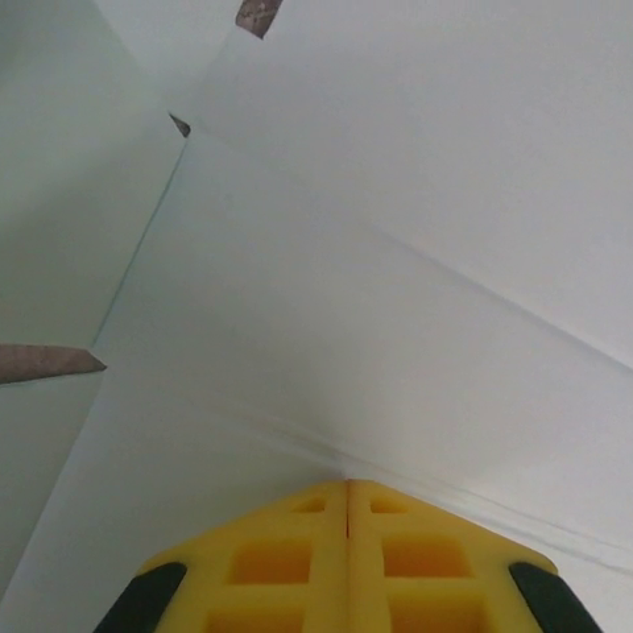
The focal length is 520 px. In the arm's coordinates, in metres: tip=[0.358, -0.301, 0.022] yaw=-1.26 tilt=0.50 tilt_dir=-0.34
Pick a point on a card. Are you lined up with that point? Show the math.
Card: at (410, 290)
Going straight down, the gripper lands at: (340, 506)
Offset right in the picture ≈ 0.014 m
Offset up in the picture ≈ 0.040 m
Picture right, in the arm's axes = (cos(yaw), sin(yaw)) = (cos(-1.26), sin(-1.26)) = (0.306, -0.952)
Picture up, in the arm's axes = (-sin(yaw), cos(yaw)) = (0.952, 0.306)
Move = offset right × picture right + offset up × picture up = 0.014 × (0.306, -0.952) + 0.040 × (0.952, 0.306) = (0.042, -0.001) m
Goal = tip + move = (0.358, -0.301) + (0.042, -0.001) = (0.400, -0.302) m
Length of the move = √(0.042² + (-0.001)²) = 0.042 m
Lined up (within 0.02 m)? 0.042 ≥ 0.02, so no
